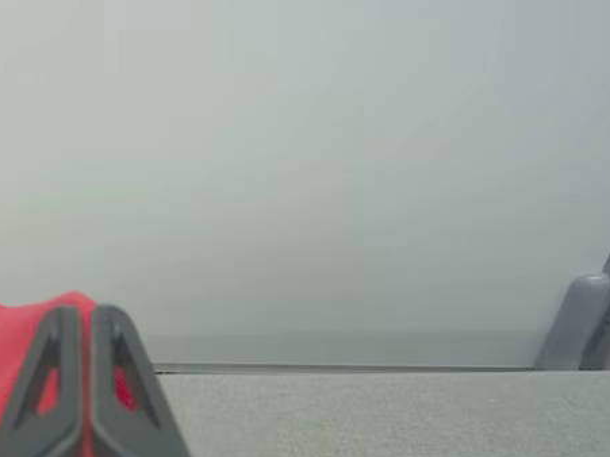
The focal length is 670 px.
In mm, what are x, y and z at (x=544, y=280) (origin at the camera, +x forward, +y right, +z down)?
(846, 254, 61)

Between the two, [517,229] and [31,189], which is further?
[517,229]

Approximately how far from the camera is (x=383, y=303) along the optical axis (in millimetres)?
854

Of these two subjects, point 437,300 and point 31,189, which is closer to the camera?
point 31,189

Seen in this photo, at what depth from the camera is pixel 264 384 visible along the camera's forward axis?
0.543 m

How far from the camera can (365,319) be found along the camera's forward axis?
0.871m

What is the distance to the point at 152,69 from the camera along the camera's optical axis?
0.641 metres

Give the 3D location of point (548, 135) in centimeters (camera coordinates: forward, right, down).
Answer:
(72.7, 21.8, -8.4)

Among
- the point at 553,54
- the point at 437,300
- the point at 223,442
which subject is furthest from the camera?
the point at 437,300

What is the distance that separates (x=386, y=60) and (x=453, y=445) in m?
0.343

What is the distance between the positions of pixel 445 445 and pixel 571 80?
14.31 inches

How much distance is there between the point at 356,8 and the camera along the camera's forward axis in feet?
2.069

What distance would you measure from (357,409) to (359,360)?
39.2 cm

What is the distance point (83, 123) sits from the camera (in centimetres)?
66.8

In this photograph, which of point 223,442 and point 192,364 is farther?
point 192,364

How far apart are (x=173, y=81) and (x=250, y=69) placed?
0.240ft

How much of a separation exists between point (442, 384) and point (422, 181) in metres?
0.258

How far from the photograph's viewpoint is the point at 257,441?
0.493 meters

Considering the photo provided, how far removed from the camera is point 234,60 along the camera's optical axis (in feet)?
2.115

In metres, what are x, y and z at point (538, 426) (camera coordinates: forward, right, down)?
(0.521, 0.157, 0.140)

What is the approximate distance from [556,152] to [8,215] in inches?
22.45

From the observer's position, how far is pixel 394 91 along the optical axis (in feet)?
2.237

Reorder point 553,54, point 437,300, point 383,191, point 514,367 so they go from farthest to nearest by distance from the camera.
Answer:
1. point 514,367
2. point 437,300
3. point 383,191
4. point 553,54
